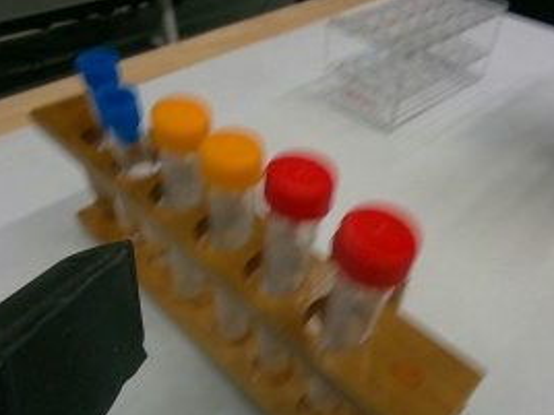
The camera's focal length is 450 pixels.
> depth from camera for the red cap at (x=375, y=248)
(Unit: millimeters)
The camera is 111 mm from the red cap at (x=375, y=248).
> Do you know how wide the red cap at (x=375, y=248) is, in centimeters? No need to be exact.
I'd put it at 2 cm.
